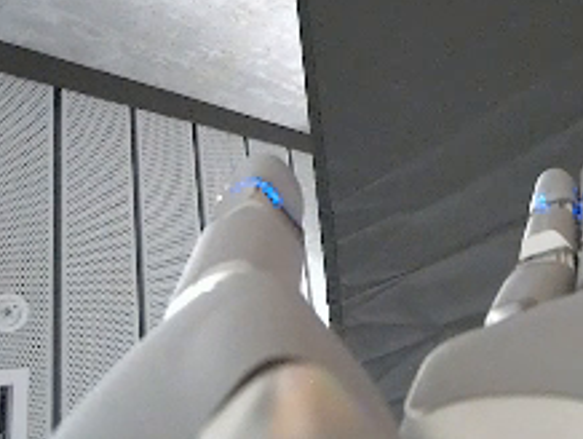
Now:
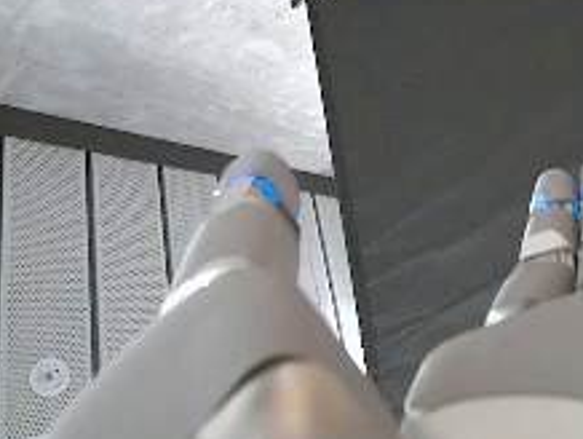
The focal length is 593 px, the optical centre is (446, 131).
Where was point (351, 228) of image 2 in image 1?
[324, 185]
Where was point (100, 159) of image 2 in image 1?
[71, 96]
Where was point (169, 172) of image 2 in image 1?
[143, 116]
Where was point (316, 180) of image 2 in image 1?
[293, 135]
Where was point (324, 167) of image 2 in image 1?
[301, 123]
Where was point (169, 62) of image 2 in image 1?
[146, 2]
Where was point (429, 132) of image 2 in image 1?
[408, 93]
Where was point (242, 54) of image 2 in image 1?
[222, 0]
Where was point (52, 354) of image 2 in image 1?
[11, 290]
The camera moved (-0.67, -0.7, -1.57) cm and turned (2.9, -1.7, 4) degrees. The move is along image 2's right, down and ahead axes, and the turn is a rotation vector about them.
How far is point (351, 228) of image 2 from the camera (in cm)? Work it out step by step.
Match in image 1: (324, 185)
Lens distortion: small, but non-square pixels can throw off triangulation
Estimated depth ~ 109.6 cm
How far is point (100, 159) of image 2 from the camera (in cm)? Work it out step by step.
Match in image 1: (71, 96)
Lens distortion: small
With the camera's turn undone = (71, 96) rotated by (-2.9, 1.7, -4) degrees = (95, 152)
Parallax in y = 152 - 159 = -7 px, too small to triangulate
Estimated depth ~ 157.8 cm
